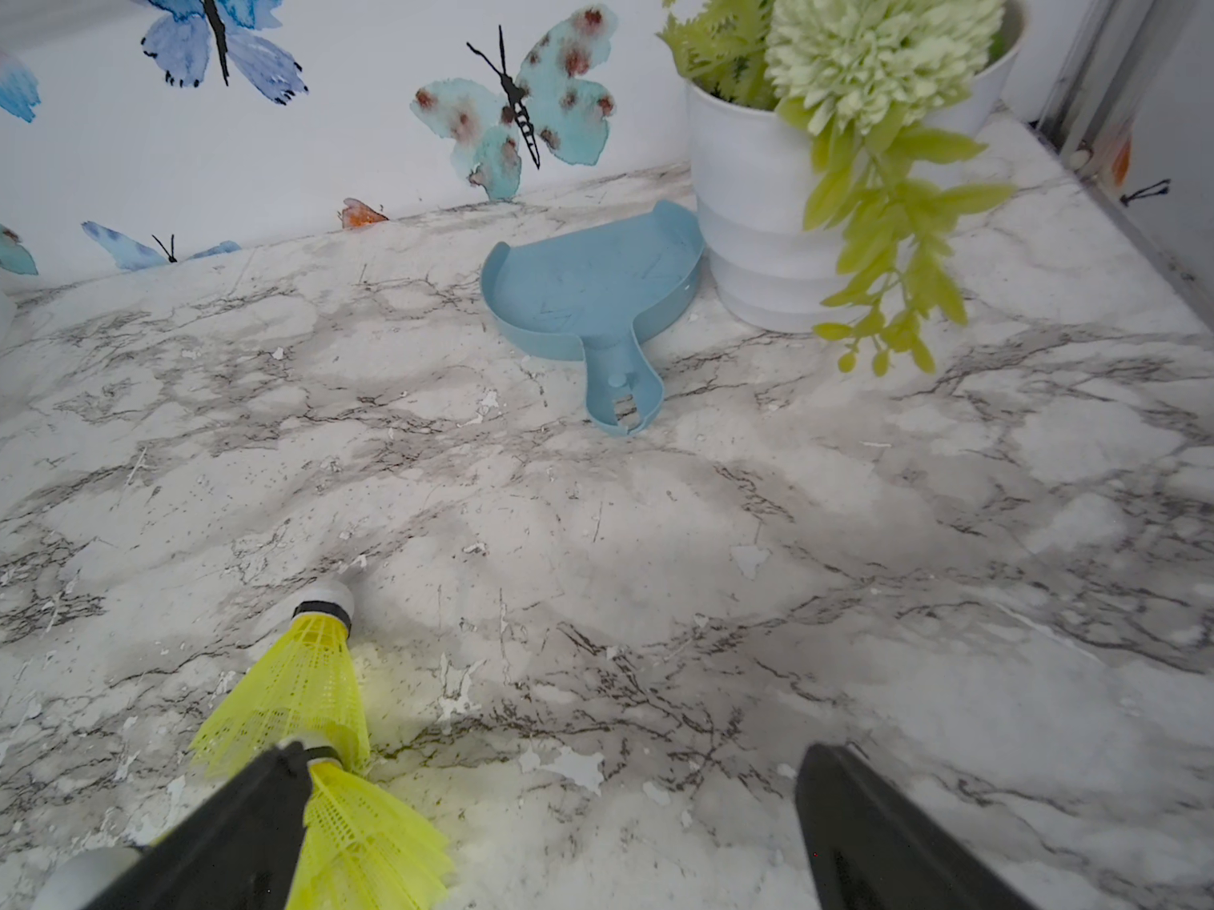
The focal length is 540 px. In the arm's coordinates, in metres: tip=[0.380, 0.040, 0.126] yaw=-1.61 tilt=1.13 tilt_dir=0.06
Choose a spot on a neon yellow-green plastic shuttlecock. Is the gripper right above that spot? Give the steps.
Neon yellow-green plastic shuttlecock: pixel (296, 695)
Spot straight below the gripper: (607, 852)
Offset right in the image: about -0.103 m
Offset up in the image: about 0.041 m
Image right, in the arm's axes = (cos(yaw), sin(yaw)) = (cos(-1.61), sin(-1.61)) = (-0.039, -0.999)
Image up, in the arm's axes = (-sin(yaw), cos(yaw)) = (0.999, -0.039)
Move = offset right * image right + offset up * image up = -0.103 * (-0.039, -0.999) + 0.041 * (0.999, -0.039) = (0.045, 0.101) m
Target = tip + move = (0.380, 0.040) + (0.045, 0.101) = (0.425, 0.141) m
Distance to move = sqrt(0.045^2 + 0.101^2) = 0.111 m
Lined up (within 0.02 m)? 0.111 >= 0.02, so no
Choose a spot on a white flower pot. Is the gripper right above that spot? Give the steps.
White flower pot: pixel (750, 154)
Spot straight below the gripper: (607, 852)
Offset right in the image: about 0.086 m
Offset up in the image: about 0.216 m
Image right, in the arm's axes = (cos(yaw), sin(yaw)) = (cos(-1.61), sin(-1.61)) = (-0.039, -0.999)
Image up, in the arm's axes = (-sin(yaw), cos(yaw)) = (0.999, -0.039)
Move = offset right * image right + offset up * image up = 0.086 * (-0.039, -0.999) + 0.216 * (0.999, -0.039) = (0.212, -0.094) m
Target = tip + move = (0.380, 0.040) + (0.212, -0.094) = (0.592, -0.054) m
Distance to move = sqrt(0.212^2 + (-0.094)^2) = 0.232 m
Lined up (within 0.02 m)? 0.232 >= 0.02, so no
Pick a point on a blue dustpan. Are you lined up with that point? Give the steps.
Blue dustpan: pixel (584, 291)
Spot straight below the gripper: (607, 852)
Offset right in the image: about 0.008 m (measured in the arm's xy plane; from this camera angle, the point appears left of the landing spot)
Offset up in the image: about 0.277 m
Image right, in the arm's axes = (cos(yaw), sin(yaw)) = (cos(-1.61), sin(-1.61)) = (-0.039, -0.999)
Image up, in the arm's axes = (-sin(yaw), cos(yaw)) = (0.999, -0.039)
Move = offset right * image right + offset up * image up = 0.008 * (-0.039, -0.999) + 0.277 * (0.999, -0.039) = (0.276, -0.019) m
Target = tip + move = (0.380, 0.040) + (0.276, -0.019) = (0.656, 0.021) m
Distance to move = sqrt(0.276^2 + (-0.019)^2) = 0.277 m
Lined up (within 0.02 m)? 0.277 >= 0.02, so no
